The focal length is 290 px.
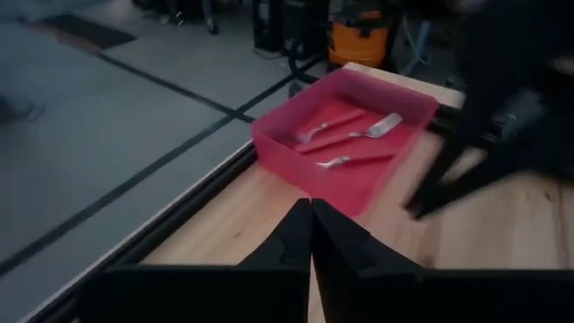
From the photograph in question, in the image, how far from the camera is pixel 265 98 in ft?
7.21

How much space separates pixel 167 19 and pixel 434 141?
3.85 metres

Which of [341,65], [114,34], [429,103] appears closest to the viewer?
[429,103]

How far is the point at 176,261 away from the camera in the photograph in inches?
12.54

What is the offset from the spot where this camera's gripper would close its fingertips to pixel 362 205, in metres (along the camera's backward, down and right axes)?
(-0.249, 0.032, 0.081)

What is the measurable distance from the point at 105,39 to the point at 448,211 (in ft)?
12.02

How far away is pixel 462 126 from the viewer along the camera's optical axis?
0.354ft

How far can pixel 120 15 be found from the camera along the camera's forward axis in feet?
11.73

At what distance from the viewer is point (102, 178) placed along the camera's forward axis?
61.35 inches

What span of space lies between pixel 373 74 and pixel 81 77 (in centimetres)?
262.8

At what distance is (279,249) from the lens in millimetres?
66

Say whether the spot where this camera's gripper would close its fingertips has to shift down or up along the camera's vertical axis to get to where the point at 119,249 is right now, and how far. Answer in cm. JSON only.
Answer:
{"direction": "down", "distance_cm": 7.3}

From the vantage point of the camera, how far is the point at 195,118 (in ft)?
6.51

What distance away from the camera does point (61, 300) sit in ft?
0.89

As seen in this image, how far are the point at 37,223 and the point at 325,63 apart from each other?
2313 millimetres

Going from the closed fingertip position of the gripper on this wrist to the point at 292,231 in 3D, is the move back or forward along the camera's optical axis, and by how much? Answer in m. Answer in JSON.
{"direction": "back", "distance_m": 0.033}

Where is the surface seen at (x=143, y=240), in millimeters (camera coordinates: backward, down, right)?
(-321, 84, -161)

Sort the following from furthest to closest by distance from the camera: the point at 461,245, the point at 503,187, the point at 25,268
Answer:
the point at 25,268 > the point at 503,187 > the point at 461,245

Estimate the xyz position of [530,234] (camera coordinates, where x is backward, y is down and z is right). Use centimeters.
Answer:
(-35.3, 8.7, 29.7)

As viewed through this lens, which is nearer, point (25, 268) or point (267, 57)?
point (25, 268)

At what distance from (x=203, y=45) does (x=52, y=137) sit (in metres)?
1.67

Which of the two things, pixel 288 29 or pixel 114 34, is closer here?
pixel 288 29

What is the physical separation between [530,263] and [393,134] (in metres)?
0.25

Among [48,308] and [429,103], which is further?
[429,103]

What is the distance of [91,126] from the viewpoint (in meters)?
1.90

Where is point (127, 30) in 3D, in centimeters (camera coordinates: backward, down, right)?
(-321.8, -149.0, -180.3)

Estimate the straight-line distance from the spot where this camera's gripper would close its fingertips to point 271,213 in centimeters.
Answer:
26.7
